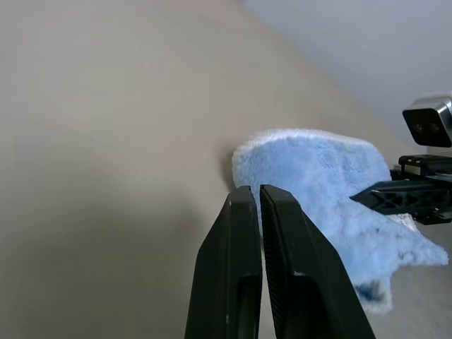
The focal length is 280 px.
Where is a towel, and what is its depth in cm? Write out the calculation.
Location: (323, 167)
Opposite edges: (273, 130), (397, 269)
Span in pixels = sqrt((397 - 273)**2 + (269 - 130)**2) = 186 px
True span ~ 11.2 cm
Depth = focal length * true span / span in pixels = 280 * 11.2 / 186 = 16.9 cm
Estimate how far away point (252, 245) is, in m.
0.066
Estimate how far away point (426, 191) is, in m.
0.202
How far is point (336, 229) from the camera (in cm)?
16.1
